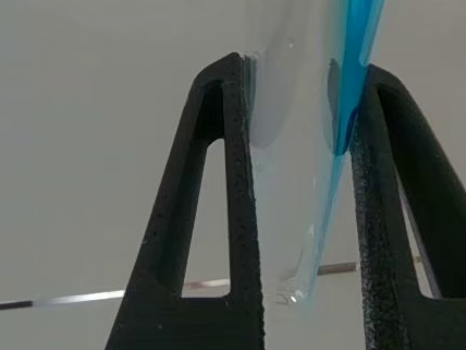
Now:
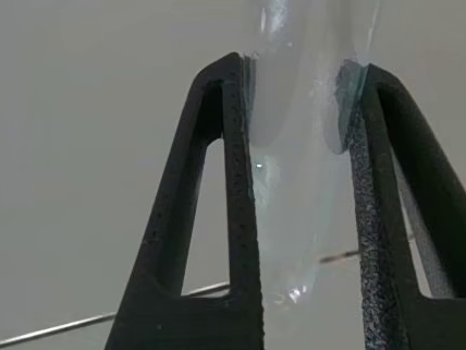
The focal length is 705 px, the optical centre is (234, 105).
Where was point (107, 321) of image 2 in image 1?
out of view
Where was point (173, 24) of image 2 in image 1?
out of view
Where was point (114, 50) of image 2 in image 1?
out of view
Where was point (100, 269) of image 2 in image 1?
out of view
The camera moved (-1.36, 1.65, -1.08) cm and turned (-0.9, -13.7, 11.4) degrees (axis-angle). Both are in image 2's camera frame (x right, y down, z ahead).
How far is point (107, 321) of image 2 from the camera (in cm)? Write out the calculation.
Same point in image 1: out of view, so can't triangulate
Depth ≈ 45.8 cm
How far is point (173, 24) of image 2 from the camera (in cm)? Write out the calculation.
Same point in image 1: out of view, so can't triangulate
Depth ≈ 46.9 cm
